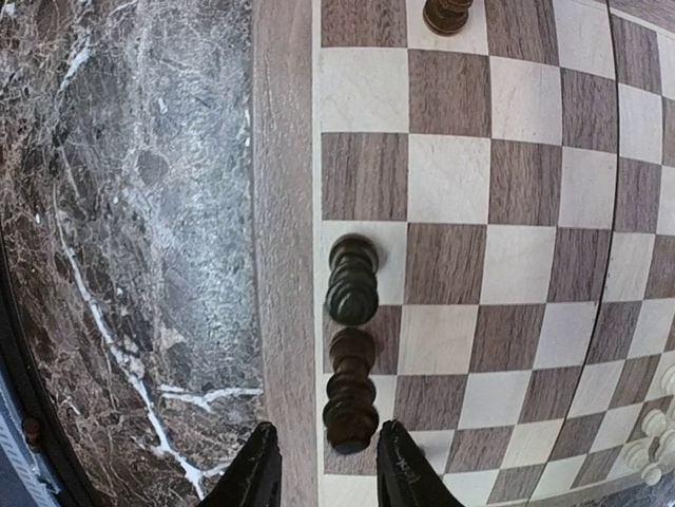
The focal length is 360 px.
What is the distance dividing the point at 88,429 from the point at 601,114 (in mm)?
342

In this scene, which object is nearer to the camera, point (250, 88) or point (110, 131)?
point (250, 88)

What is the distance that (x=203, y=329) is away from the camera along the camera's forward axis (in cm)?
16.8

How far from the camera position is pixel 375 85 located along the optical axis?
0.370 feet

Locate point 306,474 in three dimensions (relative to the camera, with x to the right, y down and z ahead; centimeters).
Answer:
(-1.0, 10.9, 15.6)

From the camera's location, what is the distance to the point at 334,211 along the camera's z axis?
0.125 meters

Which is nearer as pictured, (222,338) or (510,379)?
(510,379)

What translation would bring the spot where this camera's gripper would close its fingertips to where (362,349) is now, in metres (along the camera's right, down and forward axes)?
(0.012, -0.018, 0.032)

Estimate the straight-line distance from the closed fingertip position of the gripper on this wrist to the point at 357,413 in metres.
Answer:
0.013

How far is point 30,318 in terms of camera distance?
0.589 ft

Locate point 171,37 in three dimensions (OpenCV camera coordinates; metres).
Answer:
(-0.072, -0.099, 0.135)

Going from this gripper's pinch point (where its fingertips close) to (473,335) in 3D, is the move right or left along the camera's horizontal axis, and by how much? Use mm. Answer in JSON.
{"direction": "right", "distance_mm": 56}

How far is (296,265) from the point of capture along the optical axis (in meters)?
0.131

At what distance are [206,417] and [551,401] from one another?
179 mm

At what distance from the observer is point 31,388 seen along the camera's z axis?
19.6 cm

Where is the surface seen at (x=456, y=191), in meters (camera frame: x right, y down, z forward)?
(0.045, -0.022, 0.119)

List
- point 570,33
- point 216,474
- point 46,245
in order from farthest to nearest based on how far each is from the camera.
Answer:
point 216,474
point 46,245
point 570,33

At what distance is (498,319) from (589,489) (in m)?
0.156

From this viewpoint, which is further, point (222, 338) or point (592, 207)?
point (222, 338)

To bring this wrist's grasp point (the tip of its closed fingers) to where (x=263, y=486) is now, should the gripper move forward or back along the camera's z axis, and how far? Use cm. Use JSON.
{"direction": "back", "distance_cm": 2.1}

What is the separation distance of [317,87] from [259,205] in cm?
4.6

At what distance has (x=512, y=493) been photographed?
151 mm

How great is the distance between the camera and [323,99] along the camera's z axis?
0.116 m

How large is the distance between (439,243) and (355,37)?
78 mm

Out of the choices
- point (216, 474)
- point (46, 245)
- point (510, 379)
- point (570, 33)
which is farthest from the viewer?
point (216, 474)

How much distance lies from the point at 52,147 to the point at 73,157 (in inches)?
0.74

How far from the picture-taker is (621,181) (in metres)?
0.111
